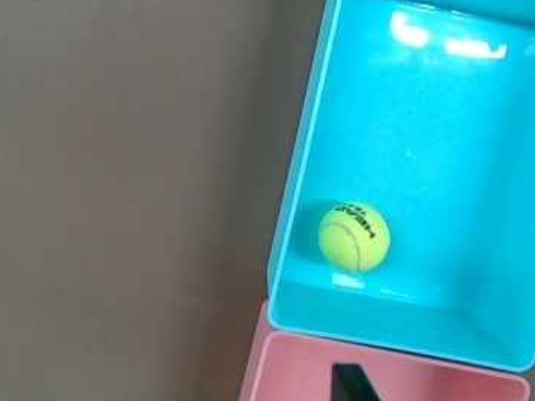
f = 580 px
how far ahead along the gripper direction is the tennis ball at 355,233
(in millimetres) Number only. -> 359
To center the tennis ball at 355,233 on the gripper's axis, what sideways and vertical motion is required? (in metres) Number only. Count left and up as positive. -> -0.152, -0.045
